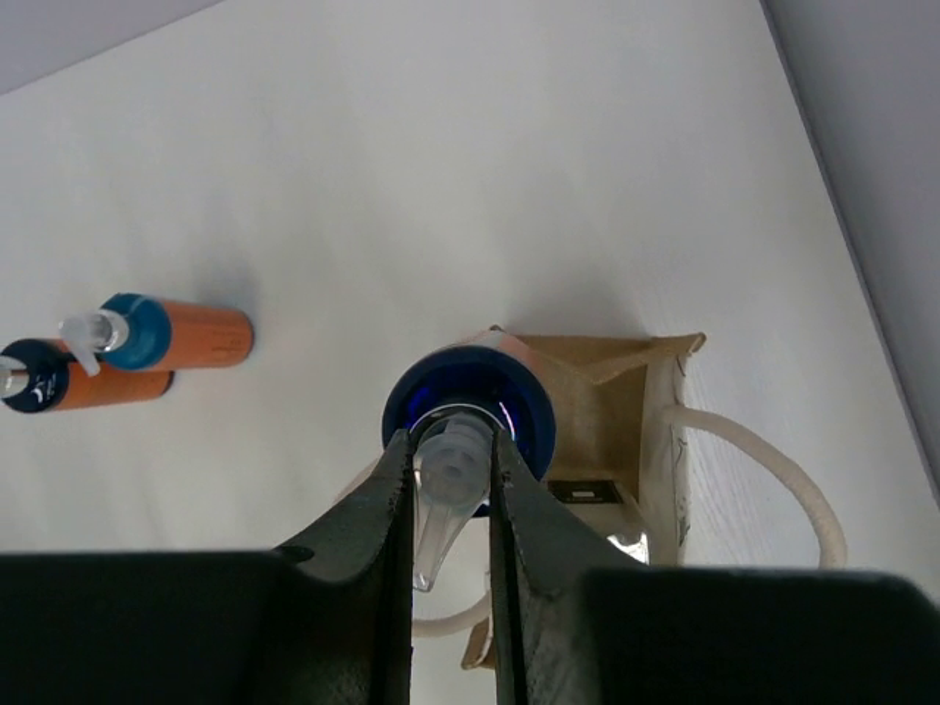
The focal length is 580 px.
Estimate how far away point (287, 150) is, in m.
0.53
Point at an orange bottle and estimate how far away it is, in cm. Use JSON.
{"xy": [141, 334], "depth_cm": 39.2}
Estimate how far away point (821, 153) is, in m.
0.49
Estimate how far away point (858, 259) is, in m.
0.48
